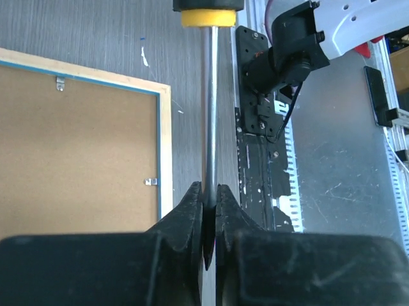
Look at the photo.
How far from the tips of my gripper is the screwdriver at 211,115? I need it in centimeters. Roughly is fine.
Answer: Approximately 6 centimeters
